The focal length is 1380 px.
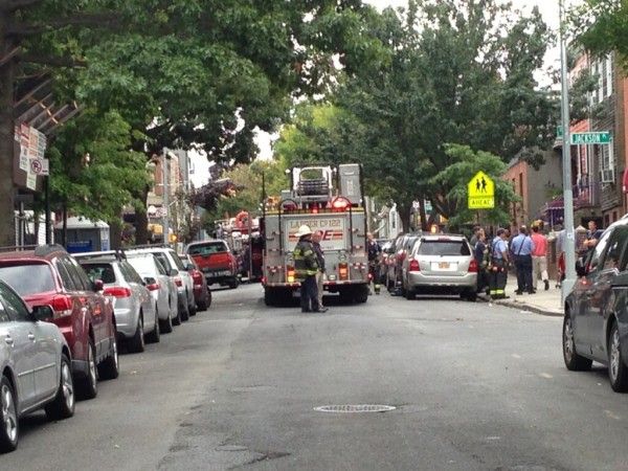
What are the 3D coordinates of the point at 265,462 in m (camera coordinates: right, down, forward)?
(-0.34, 1.58, 9.62)

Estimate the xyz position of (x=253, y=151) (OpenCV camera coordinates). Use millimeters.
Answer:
(-2095, -2933, 48031)

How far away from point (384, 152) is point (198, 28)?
2725cm

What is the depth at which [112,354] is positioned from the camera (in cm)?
1622

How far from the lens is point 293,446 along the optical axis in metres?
10.3

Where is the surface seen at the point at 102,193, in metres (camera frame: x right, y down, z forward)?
(-5.24, -1.05, 34.12)

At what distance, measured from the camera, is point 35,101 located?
28.0 m

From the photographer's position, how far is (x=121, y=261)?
20656 millimetres

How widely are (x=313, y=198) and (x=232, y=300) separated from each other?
250 inches

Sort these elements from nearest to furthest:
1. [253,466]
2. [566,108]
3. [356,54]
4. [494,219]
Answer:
[253,466], [356,54], [566,108], [494,219]

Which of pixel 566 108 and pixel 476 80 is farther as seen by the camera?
pixel 476 80

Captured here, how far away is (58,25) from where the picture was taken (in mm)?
22031

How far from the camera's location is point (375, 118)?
1873 inches

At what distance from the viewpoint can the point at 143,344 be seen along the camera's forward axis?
2106cm

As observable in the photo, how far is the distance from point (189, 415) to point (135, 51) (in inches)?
361

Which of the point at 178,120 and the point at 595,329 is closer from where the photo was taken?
the point at 595,329

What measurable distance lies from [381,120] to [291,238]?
1765cm

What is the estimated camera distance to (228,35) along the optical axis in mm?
20922

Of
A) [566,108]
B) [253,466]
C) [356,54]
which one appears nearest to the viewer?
[253,466]

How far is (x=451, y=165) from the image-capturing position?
41.0 metres

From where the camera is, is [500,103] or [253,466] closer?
[253,466]

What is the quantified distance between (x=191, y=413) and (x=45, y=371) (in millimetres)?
1412

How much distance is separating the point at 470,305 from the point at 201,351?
12928 millimetres
